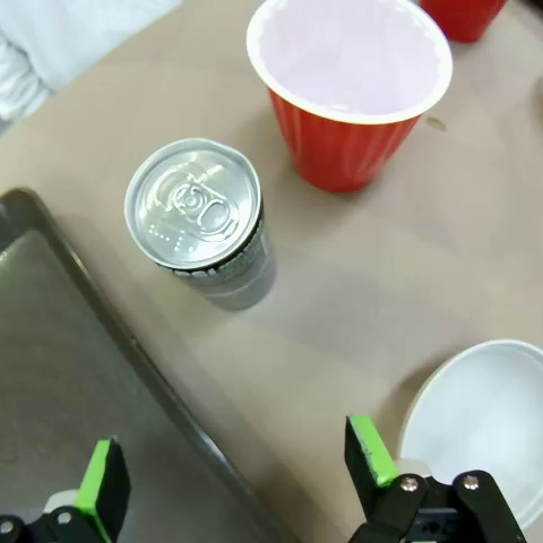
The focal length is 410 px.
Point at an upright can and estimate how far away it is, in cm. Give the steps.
Pixel: (196, 222)
Edge pixels: (173, 274), (249, 160)
Span in pixels = √((249 - 173)² + (274 - 160)²) = 137 px
Real span ≈ 4.9 cm
Distance from the camera = focal length × real span / span in pixels = 410 × 4.9 / 137 = 14.7 cm
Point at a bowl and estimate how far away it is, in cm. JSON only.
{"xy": [494, 424], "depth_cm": 19.9}
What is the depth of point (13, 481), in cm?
24.1
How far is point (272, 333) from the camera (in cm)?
24.1
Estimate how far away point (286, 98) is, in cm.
15.5
